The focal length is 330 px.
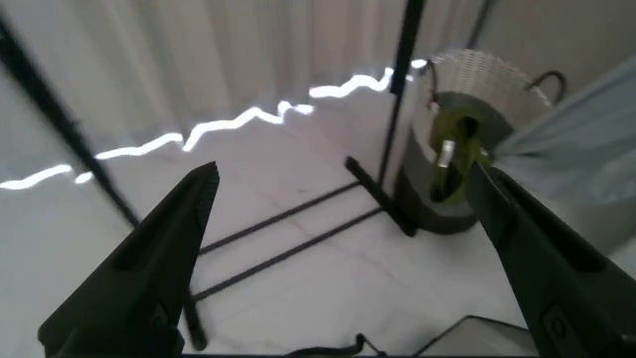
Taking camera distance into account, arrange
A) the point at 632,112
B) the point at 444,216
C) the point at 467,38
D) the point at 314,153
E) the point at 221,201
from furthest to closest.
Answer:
the point at 467,38, the point at 314,153, the point at 221,201, the point at 444,216, the point at 632,112

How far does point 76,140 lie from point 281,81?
40.83 inches

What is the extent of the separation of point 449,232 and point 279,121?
2.782ft

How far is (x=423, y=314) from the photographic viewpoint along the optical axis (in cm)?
91.5

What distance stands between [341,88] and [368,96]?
0.466 feet

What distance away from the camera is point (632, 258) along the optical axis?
2.936ft

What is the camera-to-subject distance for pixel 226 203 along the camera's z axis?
3.804 ft

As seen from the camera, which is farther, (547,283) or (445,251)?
(445,251)

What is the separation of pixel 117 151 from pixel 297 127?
0.729m

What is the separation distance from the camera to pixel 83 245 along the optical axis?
1.038m

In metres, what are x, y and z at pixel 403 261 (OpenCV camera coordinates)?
(0.279, 0.260, 1.028)

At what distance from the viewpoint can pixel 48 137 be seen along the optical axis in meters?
1.055

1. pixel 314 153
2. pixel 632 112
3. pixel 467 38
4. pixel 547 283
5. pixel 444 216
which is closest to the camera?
pixel 547 283

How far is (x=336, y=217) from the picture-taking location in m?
1.132

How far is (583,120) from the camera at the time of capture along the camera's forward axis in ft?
1.829

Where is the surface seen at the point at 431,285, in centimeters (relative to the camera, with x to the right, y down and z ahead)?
(34.9, 32.2, 97.3)

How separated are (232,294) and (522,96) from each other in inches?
40.16

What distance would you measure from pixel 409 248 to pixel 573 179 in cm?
53.4

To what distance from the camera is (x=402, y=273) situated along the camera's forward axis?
3.271 ft

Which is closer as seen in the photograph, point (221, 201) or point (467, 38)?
point (221, 201)

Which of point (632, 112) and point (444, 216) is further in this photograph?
point (444, 216)

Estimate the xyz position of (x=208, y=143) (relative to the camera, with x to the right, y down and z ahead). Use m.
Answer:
(-0.457, -0.153, 1.356)

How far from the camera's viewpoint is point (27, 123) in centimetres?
100.7
